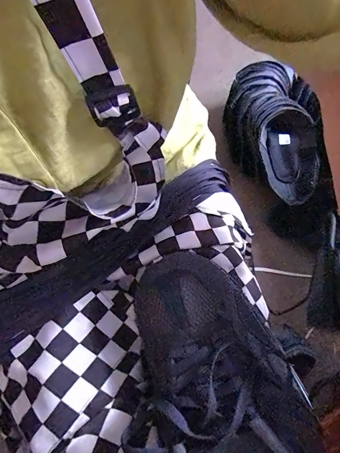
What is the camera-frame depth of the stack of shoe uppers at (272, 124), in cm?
77.3
